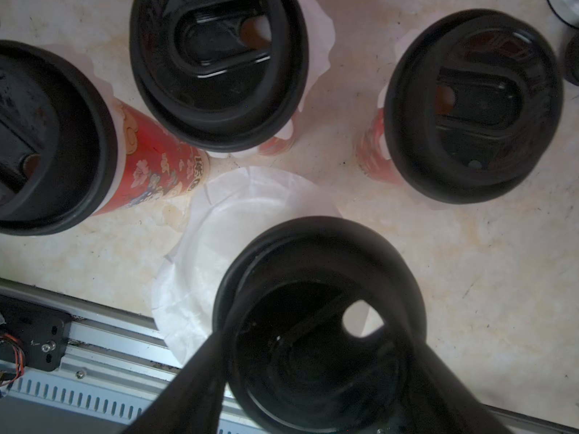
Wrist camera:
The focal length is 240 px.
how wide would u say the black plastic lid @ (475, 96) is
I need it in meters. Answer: 0.081 m
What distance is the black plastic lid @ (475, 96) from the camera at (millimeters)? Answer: 117 mm
